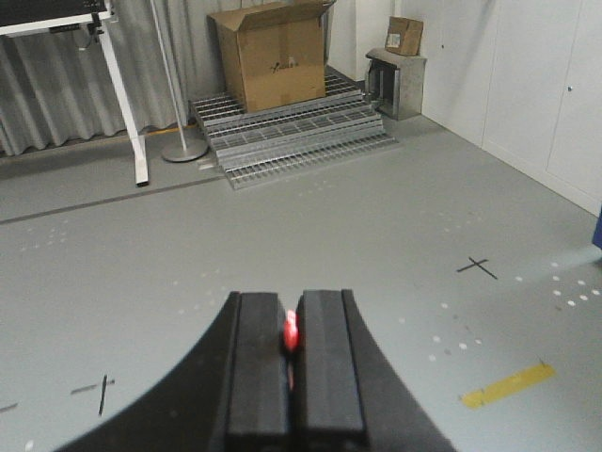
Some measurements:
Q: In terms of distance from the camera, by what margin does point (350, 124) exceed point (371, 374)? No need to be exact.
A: 2.5 m behind.
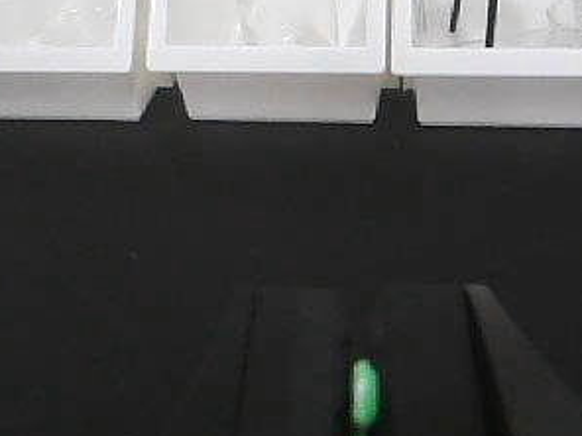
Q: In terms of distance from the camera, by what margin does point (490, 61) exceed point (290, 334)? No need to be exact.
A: 0.5 m behind.
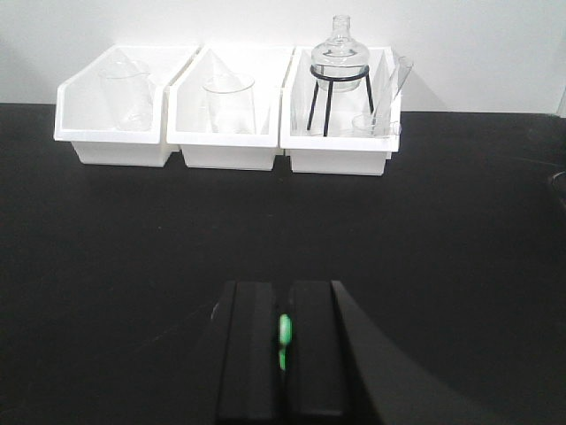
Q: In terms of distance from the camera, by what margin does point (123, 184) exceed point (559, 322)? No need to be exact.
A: 0.2 m behind.
